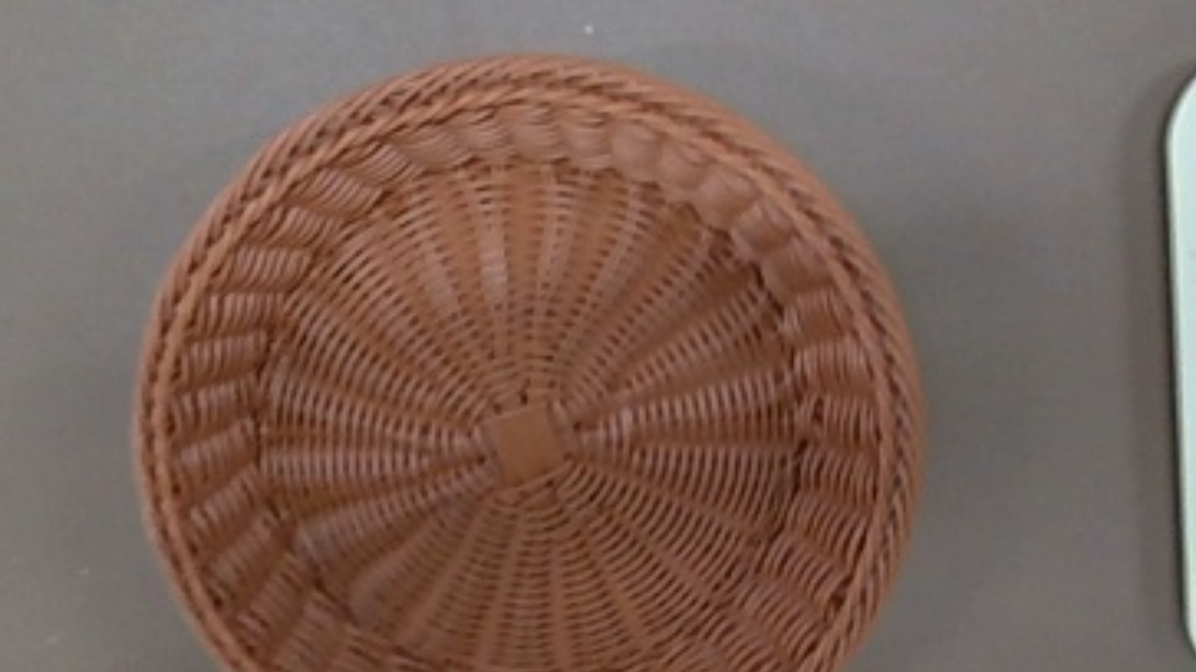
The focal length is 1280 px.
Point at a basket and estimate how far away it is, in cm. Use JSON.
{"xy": [532, 393], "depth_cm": 50.7}
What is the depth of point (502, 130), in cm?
45.5
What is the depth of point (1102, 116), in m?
0.488
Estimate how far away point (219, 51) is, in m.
0.483
